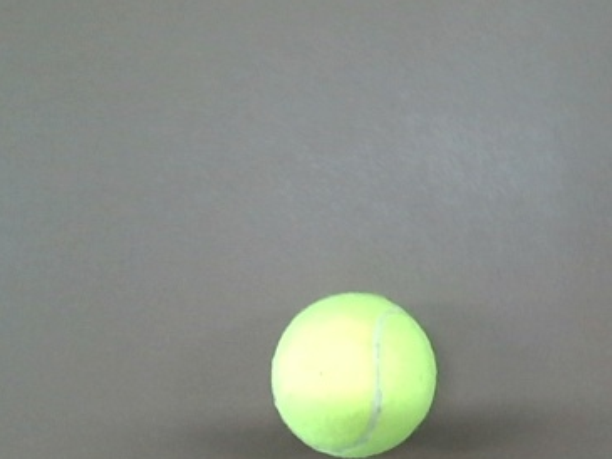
need width of the tennis ball -> approximately 6.4 centimeters
